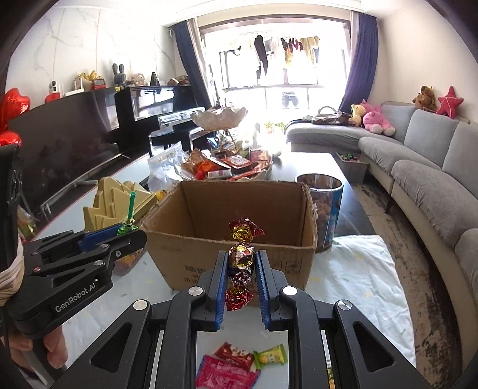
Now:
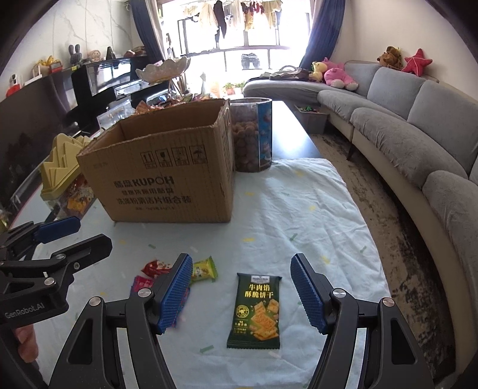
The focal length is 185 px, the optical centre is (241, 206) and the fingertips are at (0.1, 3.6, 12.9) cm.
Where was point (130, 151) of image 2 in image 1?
[215, 249]
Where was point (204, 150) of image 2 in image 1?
[300, 266]
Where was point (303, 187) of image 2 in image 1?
[361, 272]
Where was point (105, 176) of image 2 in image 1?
[176, 259]
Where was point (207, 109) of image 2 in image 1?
[286, 195]
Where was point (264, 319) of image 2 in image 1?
out of view
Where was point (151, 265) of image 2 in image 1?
[225, 350]
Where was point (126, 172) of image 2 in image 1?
[203, 263]
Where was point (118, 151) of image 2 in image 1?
[198, 245]
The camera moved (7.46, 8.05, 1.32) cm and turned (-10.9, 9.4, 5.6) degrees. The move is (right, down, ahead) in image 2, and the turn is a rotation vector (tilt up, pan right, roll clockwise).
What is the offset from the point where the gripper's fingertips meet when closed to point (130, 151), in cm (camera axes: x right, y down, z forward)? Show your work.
In image 1: (215, 249)
Lens distortion: too large to triangulate
Depth ≈ 18.4 cm
Right of the camera ≈ -13.2 cm
Down from the camera ≈ -6.5 cm
From the fingertips = (right, down, depth) − fingertips = (-13.2, -6.5, 18.4) − (0.1, 3.6, 12.9) = (-13.3, -10.1, 5.5) cm
Between the fingers? no
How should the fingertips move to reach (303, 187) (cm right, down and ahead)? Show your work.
In image 1: (361, 272)
Lens distortion: too large to triangulate
Depth ≈ 32.2 cm
Right of the camera ≈ 11.4 cm
Down from the camera ≈ -3.4 cm
From the fingertips = (right, down, depth) − fingertips = (11.4, -3.4, 32.2) − (0.1, 3.6, 12.9) = (11.3, -7.0, 19.3) cm
Between the fingers? no
